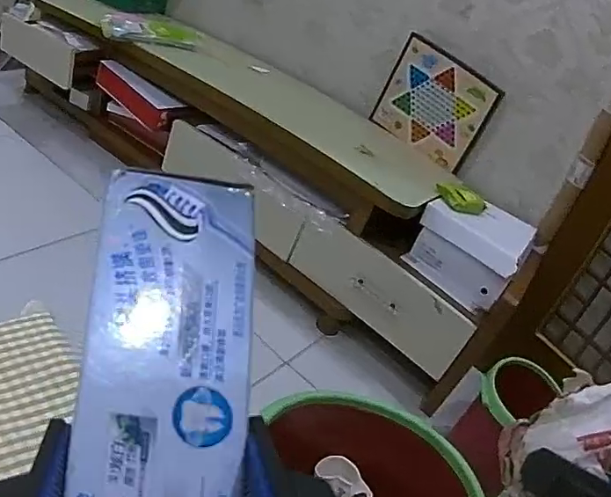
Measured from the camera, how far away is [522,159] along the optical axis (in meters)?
1.365

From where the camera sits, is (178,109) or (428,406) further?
(178,109)

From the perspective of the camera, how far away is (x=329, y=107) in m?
1.496

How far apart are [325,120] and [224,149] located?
278 millimetres

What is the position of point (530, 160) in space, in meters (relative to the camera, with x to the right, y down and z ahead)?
(0.614, -0.238, 1.354)

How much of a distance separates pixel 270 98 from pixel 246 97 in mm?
81

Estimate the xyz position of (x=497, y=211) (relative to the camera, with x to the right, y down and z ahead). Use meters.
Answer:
(0.503, -0.101, 1.346)

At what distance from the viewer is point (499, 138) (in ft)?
4.540

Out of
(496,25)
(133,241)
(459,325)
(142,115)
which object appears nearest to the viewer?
(133,241)

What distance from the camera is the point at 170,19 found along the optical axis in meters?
1.787

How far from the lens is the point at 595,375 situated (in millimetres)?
1309

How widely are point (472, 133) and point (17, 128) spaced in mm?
1419

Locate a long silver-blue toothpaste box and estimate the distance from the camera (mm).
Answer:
(163,449), 94 mm

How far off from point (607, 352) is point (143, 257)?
1.477m

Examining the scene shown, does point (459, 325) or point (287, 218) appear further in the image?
point (287, 218)

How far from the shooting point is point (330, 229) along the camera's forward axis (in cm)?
127.1

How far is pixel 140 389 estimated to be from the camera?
0.320 ft

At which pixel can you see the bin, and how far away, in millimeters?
[445, 449], 494 millimeters

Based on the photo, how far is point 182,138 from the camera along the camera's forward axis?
142.5 centimetres
